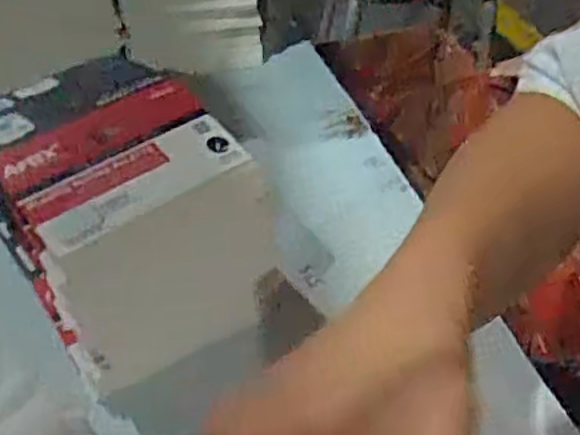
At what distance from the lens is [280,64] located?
1.921 ft

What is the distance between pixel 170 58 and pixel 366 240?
22.4 cm

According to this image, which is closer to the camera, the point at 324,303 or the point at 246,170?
the point at 246,170

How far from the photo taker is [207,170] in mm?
332

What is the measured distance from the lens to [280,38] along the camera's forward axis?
594 mm

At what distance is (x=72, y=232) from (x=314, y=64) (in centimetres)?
33.6

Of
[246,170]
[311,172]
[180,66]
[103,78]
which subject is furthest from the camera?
[180,66]

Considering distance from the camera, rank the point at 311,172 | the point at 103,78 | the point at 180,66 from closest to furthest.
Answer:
1. the point at 103,78
2. the point at 311,172
3. the point at 180,66

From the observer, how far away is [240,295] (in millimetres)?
375

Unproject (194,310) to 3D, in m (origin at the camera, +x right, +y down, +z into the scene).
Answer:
(-0.047, 0.045, 0.363)

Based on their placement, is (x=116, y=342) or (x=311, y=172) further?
(x=311, y=172)

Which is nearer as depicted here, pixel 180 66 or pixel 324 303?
pixel 324 303

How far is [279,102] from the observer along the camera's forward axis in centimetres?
53.7

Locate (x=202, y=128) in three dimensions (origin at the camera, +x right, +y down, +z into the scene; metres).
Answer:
(-0.041, -0.041, 0.345)

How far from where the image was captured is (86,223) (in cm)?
30.2

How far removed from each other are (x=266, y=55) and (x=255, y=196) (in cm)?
27.0

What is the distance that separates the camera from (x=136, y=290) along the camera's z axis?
13.48 inches

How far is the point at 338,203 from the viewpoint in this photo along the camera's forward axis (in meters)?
0.462

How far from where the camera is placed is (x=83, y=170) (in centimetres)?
31.7

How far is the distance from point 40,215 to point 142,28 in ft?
0.911

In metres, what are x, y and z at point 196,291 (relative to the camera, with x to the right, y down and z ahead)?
(-0.046, 0.036, 0.361)

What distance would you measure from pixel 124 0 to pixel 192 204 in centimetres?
25.4

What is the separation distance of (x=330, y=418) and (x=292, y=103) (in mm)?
365
